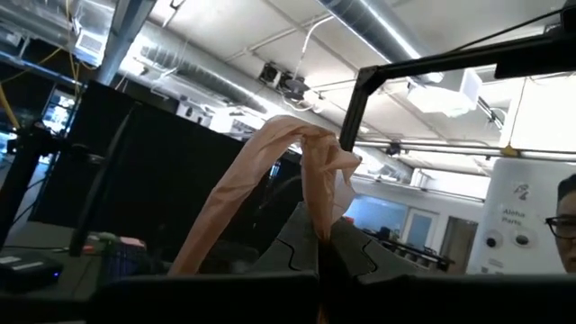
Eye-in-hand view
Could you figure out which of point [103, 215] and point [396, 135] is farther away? Of the two, point [103, 215] and point [396, 135], the farther is point [396, 135].
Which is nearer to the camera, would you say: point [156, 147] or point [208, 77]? Of point [156, 147] and point [208, 77], the shallower in depth is point [156, 147].
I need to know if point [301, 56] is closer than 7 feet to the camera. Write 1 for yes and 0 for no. 0
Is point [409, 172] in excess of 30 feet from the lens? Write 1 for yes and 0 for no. 0
